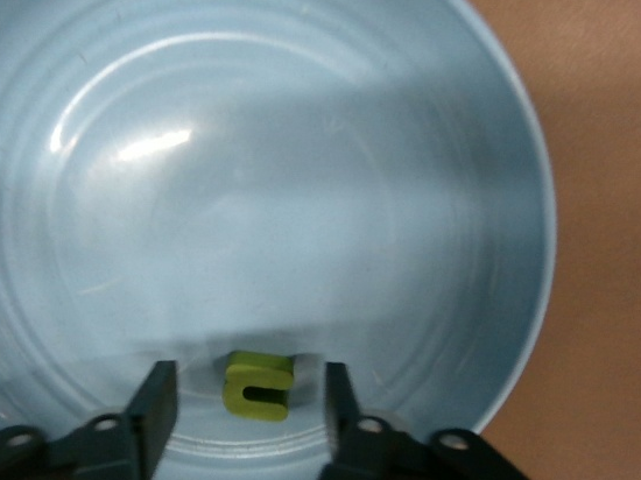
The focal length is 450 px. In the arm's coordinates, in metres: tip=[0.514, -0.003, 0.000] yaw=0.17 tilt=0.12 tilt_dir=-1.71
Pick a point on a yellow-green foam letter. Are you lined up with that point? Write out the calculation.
Yellow-green foam letter: pixel (258, 386)
Where the gripper would land: (249, 401)
Gap right in the image ≈ 0.005 m
Gap up in the image ≈ 0.009 m
Image right, in the arm's axes = (cos(yaw), sin(yaw)) = (cos(0.17), sin(0.17)) = (0.986, 0.169)
Image up, in the arm's axes = (-sin(yaw), cos(yaw)) = (-0.169, 0.986)
Move = gap right * image right + gap up * image up = 0.005 * (0.986, 0.169) + 0.009 * (-0.169, 0.986) = (0.003, 0.010) m
Target = tip + move = (0.514, -0.003) + (0.003, 0.010) = (0.517, 0.007) m
Length of the move = sqrt(0.003^2 + 0.010^2) = 0.010 m
Lined up (within 0.02 m)? 0.010 < 0.02, so yes
